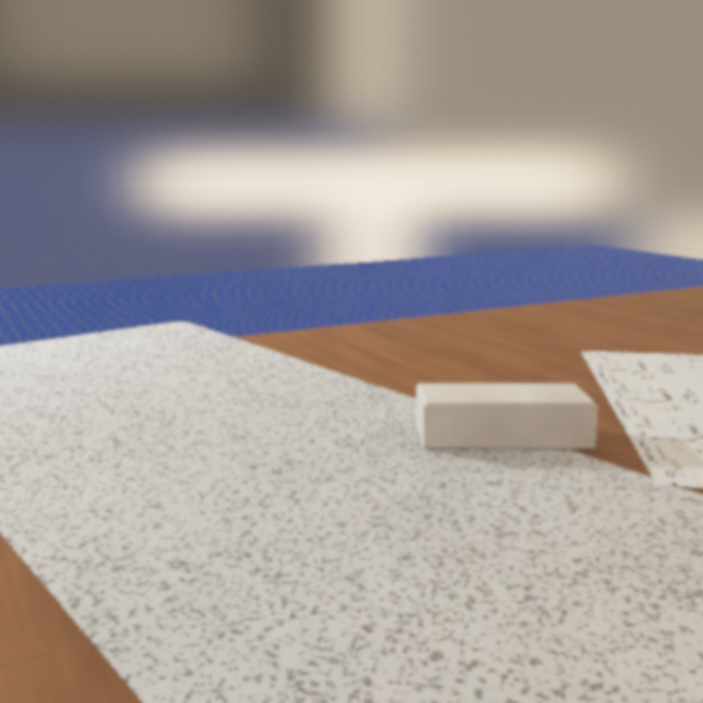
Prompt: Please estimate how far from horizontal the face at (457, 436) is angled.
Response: 89°

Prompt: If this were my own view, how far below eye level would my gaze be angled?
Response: 14°

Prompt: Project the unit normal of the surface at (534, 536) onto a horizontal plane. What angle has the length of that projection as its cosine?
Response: 90°

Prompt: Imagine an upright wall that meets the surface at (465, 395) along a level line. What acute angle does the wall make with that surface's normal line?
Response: 2°

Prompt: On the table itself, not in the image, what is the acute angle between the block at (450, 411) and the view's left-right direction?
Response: 1°

